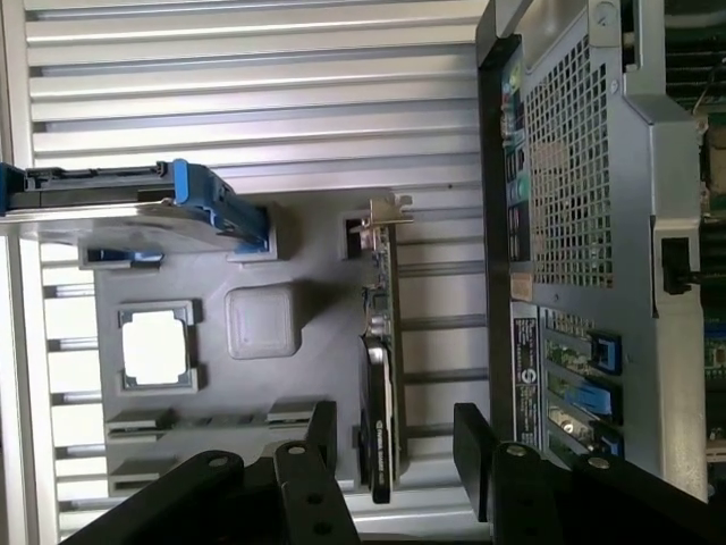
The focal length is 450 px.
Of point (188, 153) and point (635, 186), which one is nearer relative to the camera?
point (635, 186)

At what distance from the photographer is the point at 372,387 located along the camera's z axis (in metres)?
0.246

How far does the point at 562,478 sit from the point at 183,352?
266mm

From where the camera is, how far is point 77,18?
1.064ft

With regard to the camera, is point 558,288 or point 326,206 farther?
point 326,206

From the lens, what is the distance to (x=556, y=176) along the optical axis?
0.231 m

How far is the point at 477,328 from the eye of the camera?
1.071 ft

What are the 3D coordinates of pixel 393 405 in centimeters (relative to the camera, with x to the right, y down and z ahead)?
(1.7, 7.0, 24.5)

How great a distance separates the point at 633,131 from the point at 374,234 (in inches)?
5.03

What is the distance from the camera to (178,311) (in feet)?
1.013

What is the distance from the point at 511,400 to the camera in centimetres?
30.9

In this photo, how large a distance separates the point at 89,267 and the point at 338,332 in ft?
0.552

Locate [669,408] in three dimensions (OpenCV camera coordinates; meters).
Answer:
(0.106, 0.045, 0.153)

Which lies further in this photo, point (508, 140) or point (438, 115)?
point (438, 115)

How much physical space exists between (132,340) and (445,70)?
0.292m

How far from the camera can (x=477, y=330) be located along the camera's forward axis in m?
0.326

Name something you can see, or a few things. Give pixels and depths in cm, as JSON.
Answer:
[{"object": "gpu", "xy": [385, 375], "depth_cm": 24.4}, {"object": "square silver processor chip", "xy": [157, 346], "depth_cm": 30.3}, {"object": "ribbed aluminium worktop", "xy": [250, 92], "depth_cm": 32.5}, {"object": "flat grey plastic parts tray", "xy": [226, 385], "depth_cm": 31.8}]

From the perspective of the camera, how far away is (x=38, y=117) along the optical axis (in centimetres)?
32.5
